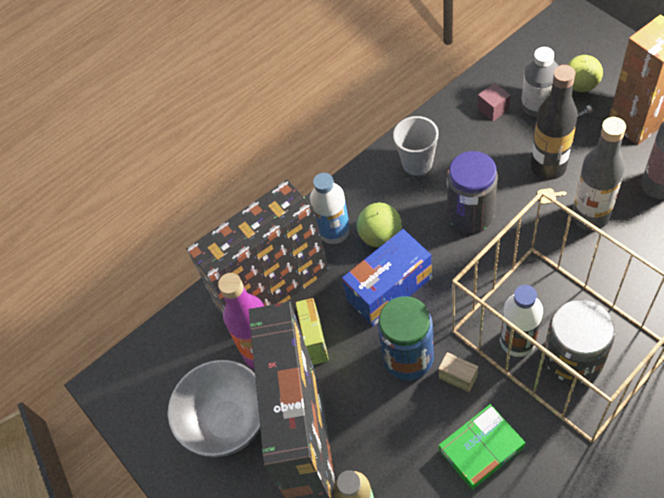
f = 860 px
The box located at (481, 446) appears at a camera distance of 1.20 metres.
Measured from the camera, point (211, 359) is 1.34 metres away.
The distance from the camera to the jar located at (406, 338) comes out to 1.17 metres.
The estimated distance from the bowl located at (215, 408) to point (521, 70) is 0.81 metres.
